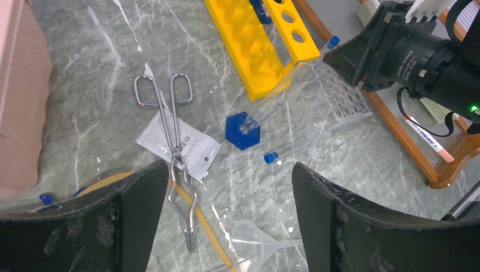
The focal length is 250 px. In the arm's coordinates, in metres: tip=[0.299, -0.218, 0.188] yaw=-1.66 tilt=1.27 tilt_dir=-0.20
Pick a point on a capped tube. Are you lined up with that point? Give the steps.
Capped tube: pixel (272, 157)
Spot straight below the gripper: (189, 198)
Gap right in the picture ≈ 0.112 m
Gap up in the picture ≈ 0.061 m
Picture right, in the arm's axes = (cos(yaw), sin(yaw)) = (cos(-1.66), sin(-1.66)) = (-0.089, -0.996)
Picture up, in the arm's axes = (-sin(yaw), cos(yaw)) = (0.996, -0.089)
Move = gap right × picture right + gap up × picture up = 0.112 × (-0.089, -0.996) + 0.061 × (0.996, -0.089) = (0.051, -0.117) m
Goal = tip + move = (0.299, -0.218) + (0.051, -0.117) = (0.350, -0.335) m
Distance to move = √(0.051² + (-0.117)²) = 0.128 m
Lined up (within 0.02 m)? 0.128 ≥ 0.02, so no
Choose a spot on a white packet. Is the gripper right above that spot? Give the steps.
White packet: pixel (201, 156)
Spot straight below the gripper: (189, 198)
Gap right in the picture ≈ 0.011 m
Gap up in the picture ≈ 0.055 m
Picture right, in the arm's axes = (cos(yaw), sin(yaw)) = (cos(-1.66), sin(-1.66)) = (-0.089, -0.996)
Picture up, in the arm's axes = (-sin(yaw), cos(yaw)) = (0.996, -0.089)
Move = gap right × picture right + gap up × picture up = 0.011 × (-0.089, -0.996) + 0.055 × (0.996, -0.089) = (0.054, -0.016) m
Goal = tip + move = (0.299, -0.218) + (0.054, -0.016) = (0.353, -0.234) m
Distance to move = √(0.054² + (-0.016)²) = 0.056 m
Lined up (within 0.02 m)? 0.056 ≥ 0.02, so no
